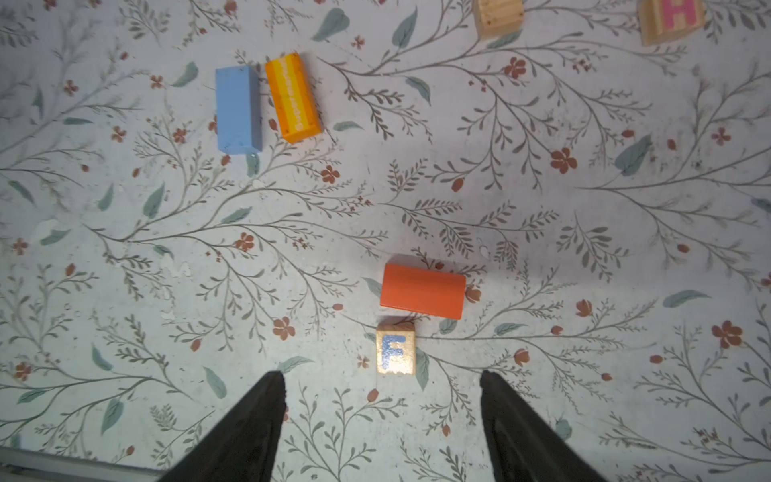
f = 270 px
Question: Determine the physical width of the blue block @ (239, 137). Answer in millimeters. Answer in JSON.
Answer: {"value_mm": 32}

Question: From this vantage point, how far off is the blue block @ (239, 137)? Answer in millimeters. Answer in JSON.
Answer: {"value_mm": 210}

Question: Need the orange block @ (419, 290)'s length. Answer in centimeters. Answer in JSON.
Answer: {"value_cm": 5.9}

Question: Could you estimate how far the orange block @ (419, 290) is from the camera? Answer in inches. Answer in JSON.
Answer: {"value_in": 7.7}

